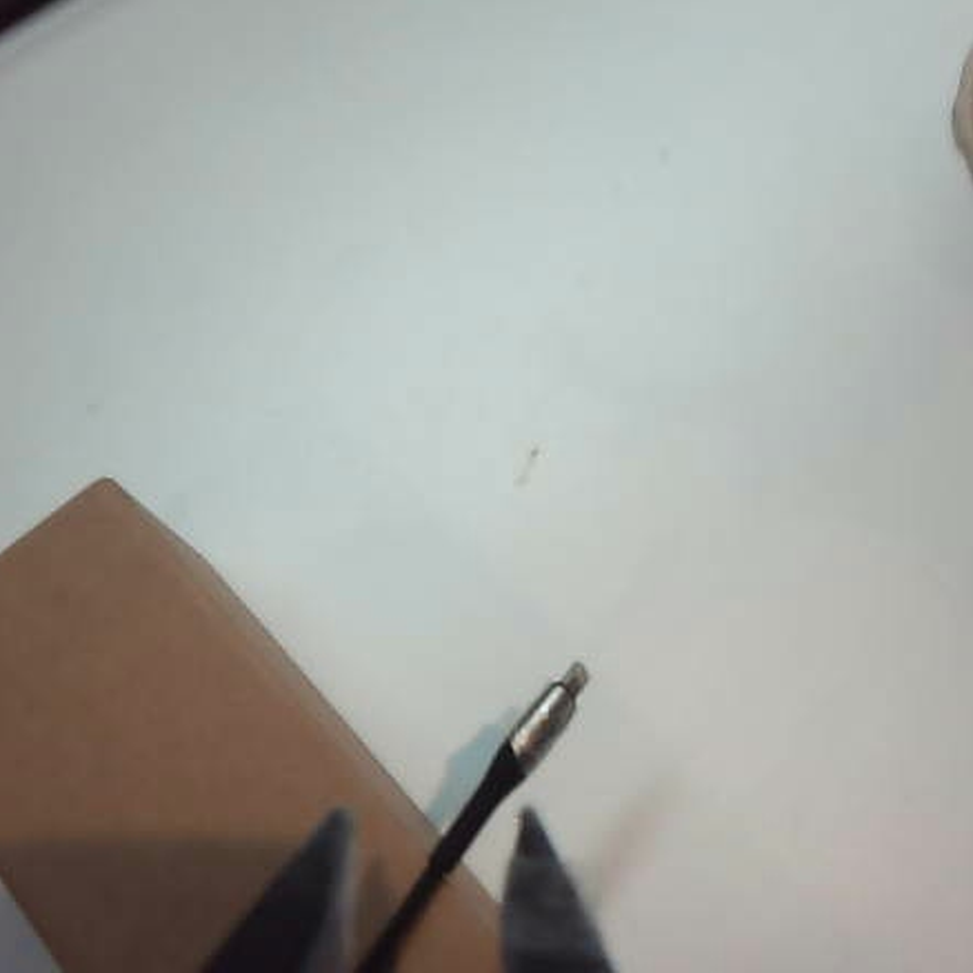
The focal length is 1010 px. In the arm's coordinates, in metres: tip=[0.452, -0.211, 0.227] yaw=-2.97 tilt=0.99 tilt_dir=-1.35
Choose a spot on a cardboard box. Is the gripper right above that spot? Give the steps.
Cardboard box: at (129, 749)
Spot straight below the gripper: (542, 924)
Error right in the image ≈ -0.084 m
Error up in the image ≈ 0.030 m
Image right, in the arm's axes = (cos(yaw), sin(yaw)) = (cos(-2.97), sin(-2.97)) = (-0.985, -0.171)
Image up, in the arm's axes = (-sin(yaw), cos(yaw)) = (0.171, -0.985)
Move = error right × image right + error up × image up = -0.084 × (-0.985, -0.171) + 0.030 × (0.171, -0.985) = (0.088, -0.015) m
New position = tip + move = (0.452, -0.211) + (0.088, -0.015) = (0.540, -0.226) m
Distance to move = √(0.088² + (-0.015)²) = 0.089 m
Lined up (within 0.02 m)? 0.089 ≥ 0.02, so no
